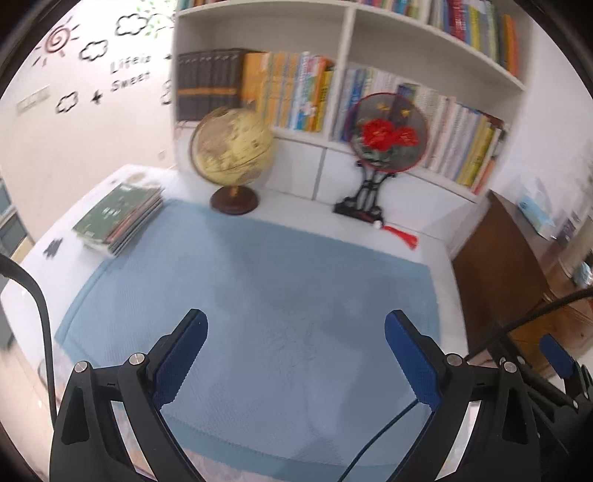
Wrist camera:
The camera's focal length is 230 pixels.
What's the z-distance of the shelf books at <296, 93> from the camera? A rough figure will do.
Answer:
~20 in
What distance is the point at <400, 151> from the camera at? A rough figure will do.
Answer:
~18 in
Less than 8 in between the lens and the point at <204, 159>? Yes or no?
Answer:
no
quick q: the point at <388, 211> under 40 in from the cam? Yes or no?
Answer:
yes
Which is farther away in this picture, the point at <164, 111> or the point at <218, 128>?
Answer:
the point at <164, 111>
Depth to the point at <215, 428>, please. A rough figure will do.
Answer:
~9 in
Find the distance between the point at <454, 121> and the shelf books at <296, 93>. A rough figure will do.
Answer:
~17 in
